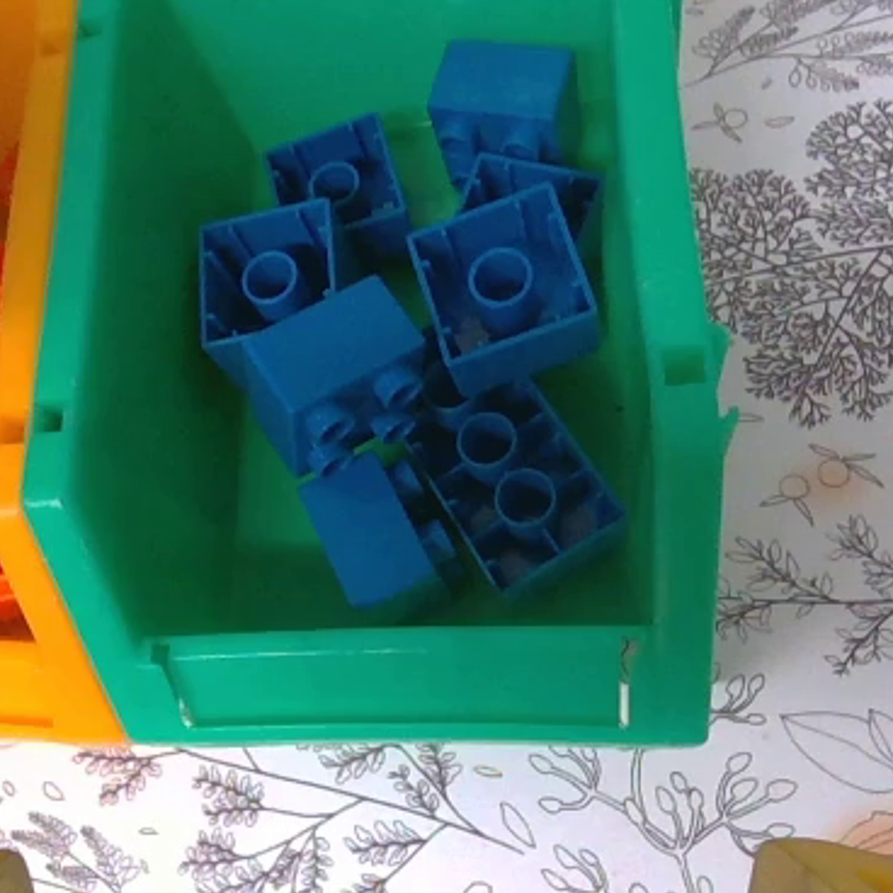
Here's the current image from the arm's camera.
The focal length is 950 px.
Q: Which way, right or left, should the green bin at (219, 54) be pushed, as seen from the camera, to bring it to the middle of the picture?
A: right
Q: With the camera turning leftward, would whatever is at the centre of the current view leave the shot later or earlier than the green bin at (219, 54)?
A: earlier
